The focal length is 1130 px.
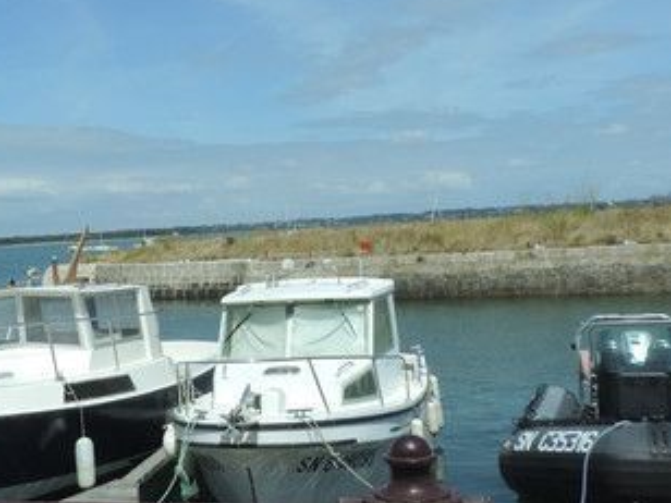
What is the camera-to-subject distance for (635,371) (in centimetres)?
1289

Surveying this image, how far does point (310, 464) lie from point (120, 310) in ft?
14.2

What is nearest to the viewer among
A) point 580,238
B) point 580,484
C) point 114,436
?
point 580,484

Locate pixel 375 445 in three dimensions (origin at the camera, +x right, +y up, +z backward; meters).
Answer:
(0.44, -2.16, -12.72)

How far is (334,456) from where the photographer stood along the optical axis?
40.4 ft

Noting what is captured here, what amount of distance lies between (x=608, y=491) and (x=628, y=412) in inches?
49.9

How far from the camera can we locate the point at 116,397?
13982mm

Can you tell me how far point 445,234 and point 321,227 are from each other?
67.7ft

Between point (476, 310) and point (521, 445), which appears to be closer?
point (521, 445)

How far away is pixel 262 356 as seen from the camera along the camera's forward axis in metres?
14.6

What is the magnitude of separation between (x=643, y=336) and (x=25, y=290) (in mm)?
8001

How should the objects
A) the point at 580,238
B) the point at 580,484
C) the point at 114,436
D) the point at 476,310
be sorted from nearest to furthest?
the point at 580,484
the point at 114,436
the point at 476,310
the point at 580,238

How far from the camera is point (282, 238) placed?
2489 inches

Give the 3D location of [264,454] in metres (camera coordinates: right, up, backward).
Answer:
(-0.77, -2.20, -12.27)

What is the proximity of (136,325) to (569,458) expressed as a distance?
6.53 metres

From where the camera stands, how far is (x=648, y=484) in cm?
1156

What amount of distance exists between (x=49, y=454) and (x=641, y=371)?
6.84 m

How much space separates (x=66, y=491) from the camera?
13.6 meters

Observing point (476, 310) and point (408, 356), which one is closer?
point (408, 356)

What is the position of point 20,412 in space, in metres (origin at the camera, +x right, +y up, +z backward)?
(-3.64, -1.87, -12.86)

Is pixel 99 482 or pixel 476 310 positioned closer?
pixel 99 482

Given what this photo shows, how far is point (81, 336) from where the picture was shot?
1484cm

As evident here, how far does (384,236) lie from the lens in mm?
59788
